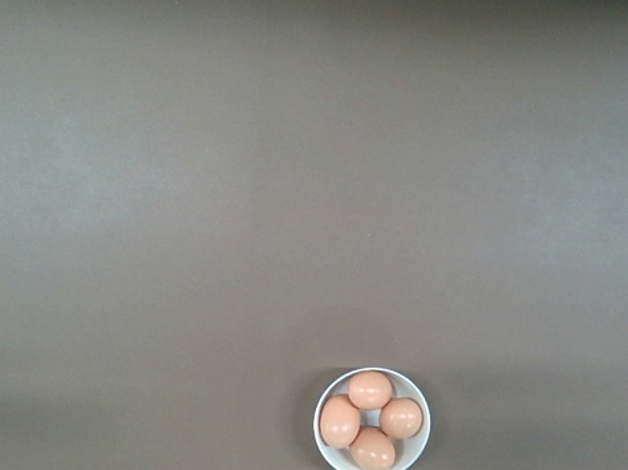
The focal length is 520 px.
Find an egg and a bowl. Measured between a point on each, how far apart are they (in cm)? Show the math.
Egg: at (372, 450), depth ≈ 50.9 cm
Bowl: at (408, 450), depth ≈ 53.0 cm
Gap across the image ≈ 4.1 cm
Depth gap = 53.0 - 50.9 = 2.1 cm
Total distance = sqrt(gap across the image^2 + depth gap^2) = sqrt(4.1^2 + 2.1^2) = 4.6 cm
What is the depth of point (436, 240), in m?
0.548
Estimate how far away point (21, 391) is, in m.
0.562
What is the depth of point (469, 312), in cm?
55.6
